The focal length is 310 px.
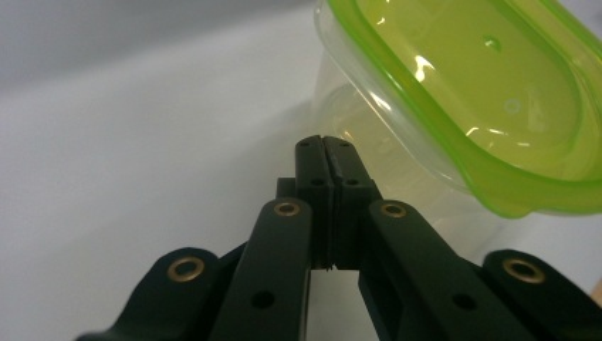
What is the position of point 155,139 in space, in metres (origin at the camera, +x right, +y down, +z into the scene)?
(-0.054, -0.011, 0.115)

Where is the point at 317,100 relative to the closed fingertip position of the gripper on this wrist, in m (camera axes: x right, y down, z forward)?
(-0.003, -0.038, 0.024)

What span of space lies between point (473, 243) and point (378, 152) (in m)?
0.053

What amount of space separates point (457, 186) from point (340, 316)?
0.076 metres

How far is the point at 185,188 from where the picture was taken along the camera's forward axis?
0.111m

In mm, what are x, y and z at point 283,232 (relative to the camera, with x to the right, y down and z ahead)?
(-4, 14, 68)

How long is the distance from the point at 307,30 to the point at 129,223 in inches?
4.85

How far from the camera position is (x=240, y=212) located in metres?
0.112

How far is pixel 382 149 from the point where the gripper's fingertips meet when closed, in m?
0.034

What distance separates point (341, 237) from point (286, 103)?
2.94 inches

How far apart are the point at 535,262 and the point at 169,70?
13.7 centimetres

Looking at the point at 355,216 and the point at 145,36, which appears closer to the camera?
the point at 355,216

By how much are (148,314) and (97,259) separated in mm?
60

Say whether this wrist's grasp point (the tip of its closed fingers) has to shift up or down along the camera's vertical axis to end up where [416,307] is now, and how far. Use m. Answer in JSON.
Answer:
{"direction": "down", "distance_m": 0.017}

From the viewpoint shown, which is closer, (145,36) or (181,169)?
(181,169)

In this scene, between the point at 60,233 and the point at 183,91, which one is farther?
the point at 183,91

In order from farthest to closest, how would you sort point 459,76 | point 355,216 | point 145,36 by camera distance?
1. point 459,76
2. point 145,36
3. point 355,216

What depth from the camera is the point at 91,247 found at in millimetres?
96

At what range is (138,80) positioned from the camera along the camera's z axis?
0.407 feet

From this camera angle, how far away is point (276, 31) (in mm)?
154

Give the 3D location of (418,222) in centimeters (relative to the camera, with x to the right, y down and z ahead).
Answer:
(2.7, 1.2, 7.1)

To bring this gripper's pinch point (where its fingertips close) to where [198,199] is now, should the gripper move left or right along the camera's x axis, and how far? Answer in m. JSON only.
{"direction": "left", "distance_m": 0.047}

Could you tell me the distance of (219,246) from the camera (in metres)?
0.105

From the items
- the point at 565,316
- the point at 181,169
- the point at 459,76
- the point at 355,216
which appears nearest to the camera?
the point at 565,316

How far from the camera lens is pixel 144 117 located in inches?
4.65

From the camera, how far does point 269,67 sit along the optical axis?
0.143 m

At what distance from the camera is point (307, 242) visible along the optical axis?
6.5cm
